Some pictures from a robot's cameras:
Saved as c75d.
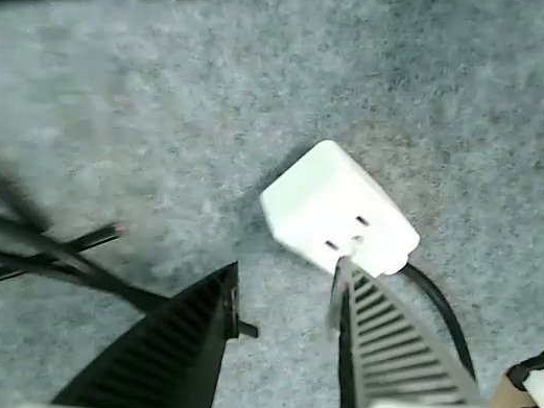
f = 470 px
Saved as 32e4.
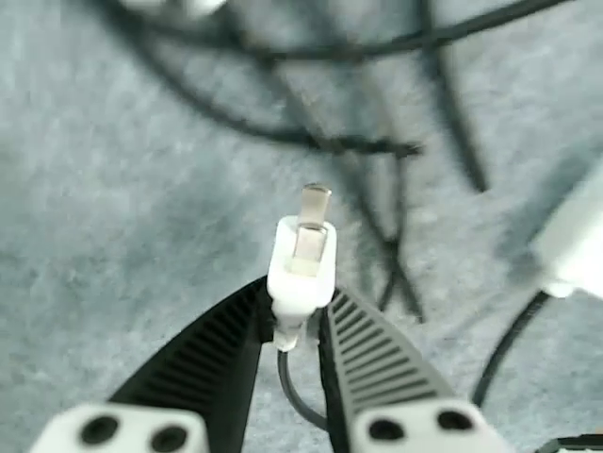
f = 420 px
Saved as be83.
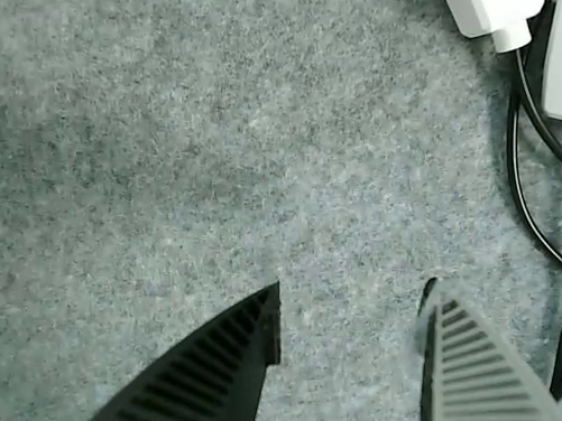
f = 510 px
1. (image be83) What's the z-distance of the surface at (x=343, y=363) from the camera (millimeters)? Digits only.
198
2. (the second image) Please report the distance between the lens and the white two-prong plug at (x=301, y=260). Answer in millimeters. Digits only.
100
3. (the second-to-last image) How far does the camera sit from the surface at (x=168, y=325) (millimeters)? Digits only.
160
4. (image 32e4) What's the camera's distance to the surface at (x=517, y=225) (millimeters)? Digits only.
148
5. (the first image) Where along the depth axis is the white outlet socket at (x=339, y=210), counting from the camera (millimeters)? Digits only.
137
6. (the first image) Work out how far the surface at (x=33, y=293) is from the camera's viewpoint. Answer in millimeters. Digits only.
163
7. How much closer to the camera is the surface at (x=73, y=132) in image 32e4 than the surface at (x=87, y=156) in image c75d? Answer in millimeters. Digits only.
21
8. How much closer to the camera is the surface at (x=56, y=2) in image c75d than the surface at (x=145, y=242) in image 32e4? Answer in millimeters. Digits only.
21
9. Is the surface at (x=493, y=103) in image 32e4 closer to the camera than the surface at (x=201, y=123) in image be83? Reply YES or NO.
YES
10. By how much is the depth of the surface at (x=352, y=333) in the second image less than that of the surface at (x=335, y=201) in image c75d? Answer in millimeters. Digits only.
37
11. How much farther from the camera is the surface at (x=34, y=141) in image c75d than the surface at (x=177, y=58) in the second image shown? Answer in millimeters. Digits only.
25
